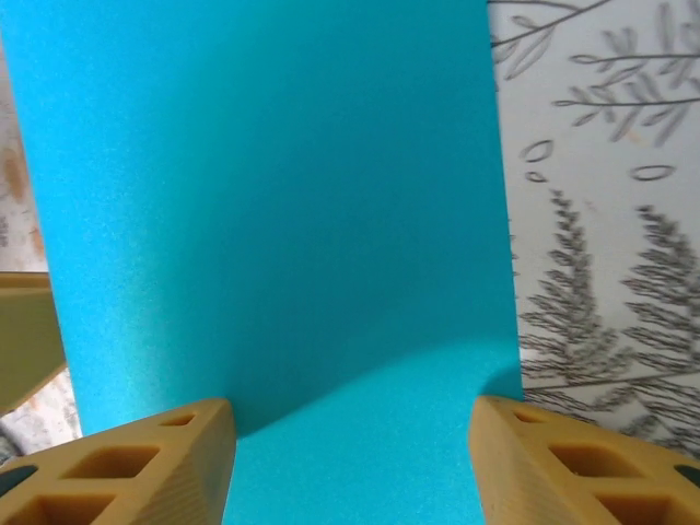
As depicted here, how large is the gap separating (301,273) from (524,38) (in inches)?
2.51

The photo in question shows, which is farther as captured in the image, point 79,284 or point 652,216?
point 79,284

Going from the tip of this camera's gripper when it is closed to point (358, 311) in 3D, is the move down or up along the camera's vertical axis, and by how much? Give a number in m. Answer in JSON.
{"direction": "up", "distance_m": 0.023}

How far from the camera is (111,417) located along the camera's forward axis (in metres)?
0.118

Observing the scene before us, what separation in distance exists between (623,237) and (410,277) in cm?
3.9

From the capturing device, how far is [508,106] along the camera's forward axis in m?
0.074

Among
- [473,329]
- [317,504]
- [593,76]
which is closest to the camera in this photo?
[593,76]

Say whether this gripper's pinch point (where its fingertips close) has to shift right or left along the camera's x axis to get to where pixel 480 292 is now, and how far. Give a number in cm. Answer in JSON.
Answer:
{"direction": "right", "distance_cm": 2.5}

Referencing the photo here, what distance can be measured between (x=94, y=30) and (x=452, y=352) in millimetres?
114

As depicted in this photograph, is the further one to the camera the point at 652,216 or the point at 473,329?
the point at 473,329

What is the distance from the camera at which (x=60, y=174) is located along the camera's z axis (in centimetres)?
11.5

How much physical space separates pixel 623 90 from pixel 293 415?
9.5cm

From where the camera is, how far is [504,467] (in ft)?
0.250

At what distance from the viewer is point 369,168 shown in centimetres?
9.0

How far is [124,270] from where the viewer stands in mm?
111

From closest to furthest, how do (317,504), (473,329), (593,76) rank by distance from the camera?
1. (593,76)
2. (473,329)
3. (317,504)

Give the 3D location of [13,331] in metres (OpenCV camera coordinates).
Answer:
(-0.086, 0.018, 0.109)

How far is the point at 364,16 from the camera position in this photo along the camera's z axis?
0.083m

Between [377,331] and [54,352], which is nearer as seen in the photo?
[377,331]

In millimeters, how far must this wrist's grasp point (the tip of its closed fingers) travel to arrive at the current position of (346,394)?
9

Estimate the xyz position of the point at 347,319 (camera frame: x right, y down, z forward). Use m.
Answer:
(-0.001, 0.013, 0.098)

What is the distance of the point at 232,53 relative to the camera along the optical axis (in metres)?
0.096

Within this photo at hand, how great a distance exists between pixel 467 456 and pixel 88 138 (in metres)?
0.121

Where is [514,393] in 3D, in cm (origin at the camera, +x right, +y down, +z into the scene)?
(3.3, 2.6, 8.6)

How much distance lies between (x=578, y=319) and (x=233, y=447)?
0.075 meters

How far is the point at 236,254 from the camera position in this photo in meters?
0.104

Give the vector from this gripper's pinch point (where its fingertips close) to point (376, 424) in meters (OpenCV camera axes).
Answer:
(0.005, 0.004, 0.008)
